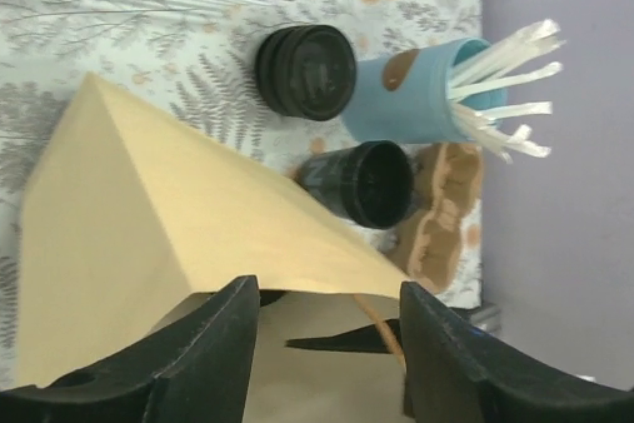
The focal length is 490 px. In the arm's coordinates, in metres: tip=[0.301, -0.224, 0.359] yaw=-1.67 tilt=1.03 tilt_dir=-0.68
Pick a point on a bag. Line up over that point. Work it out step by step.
Bag: pixel (154, 227)
Where the gripper would land: (52, 228)
Offset right in the image ≈ -0.014 m (as if seen from straight overhead; perspective puts the point's pixel right of the landing spot)
Offset up in the image ≈ 0.015 m
Image right, in the arm's axes = (cos(yaw), sin(yaw)) = (cos(-1.67), sin(-1.67)) = (-0.099, -0.995)
Image up, in the arm's axes = (-sin(yaw), cos(yaw)) = (0.995, -0.099)
Move = offset right * image right + offset up * image up = -0.014 * (-0.099, -0.995) + 0.015 * (0.995, -0.099) = (0.016, 0.012) m
New position = tip + move = (0.301, -0.224) + (0.016, 0.012) = (0.317, -0.212) m
Length of the move = sqrt(0.016^2 + 0.012^2) = 0.02000 m
Lined up before moving (within 0.02 m)? 0.02000 >= 0.02, so no
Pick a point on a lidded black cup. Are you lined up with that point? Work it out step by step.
Lidded black cup: pixel (305, 70)
Where the gripper would land: (52, 228)
Offset right in the image ≈ 0.209 m
Offset up in the image ≈ 0.147 m
Image right, in the arm's axes = (cos(yaw), sin(yaw)) = (cos(-1.67), sin(-1.67)) = (-0.099, -0.995)
Image up, in the arm's axes = (-sin(yaw), cos(yaw)) = (0.995, -0.099)
Move = offset right * image right + offset up * image up = 0.209 * (-0.099, -0.995) + 0.147 * (0.995, -0.099) = (0.126, -0.223) m
New position = tip + move = (0.301, -0.224) + (0.126, -0.223) = (0.427, -0.447) m
Length of the move = sqrt(0.126^2 + (-0.223)^2) = 0.256 m
Lined up (within 0.02 m)? 0.256 >= 0.02, so no
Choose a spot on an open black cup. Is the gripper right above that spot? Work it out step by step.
Open black cup: pixel (369, 183)
Where the gripper would land: (52, 228)
Offset right in the image ≈ 0.284 m
Offset up in the image ≈ 0.039 m
Image right, in the arm's axes = (cos(yaw), sin(yaw)) = (cos(-1.67), sin(-1.67)) = (-0.099, -0.995)
Image up, in the arm's axes = (-sin(yaw), cos(yaw)) = (0.995, -0.099)
Move = offset right * image right + offset up * image up = 0.284 * (-0.099, -0.995) + 0.039 * (0.995, -0.099) = (0.011, -0.286) m
New position = tip + move = (0.301, -0.224) + (0.011, -0.286) = (0.312, -0.510) m
Length of the move = sqrt(0.011^2 + (-0.286)^2) = 0.286 m
Lined up (within 0.02 m)? 0.286 >= 0.02, so no
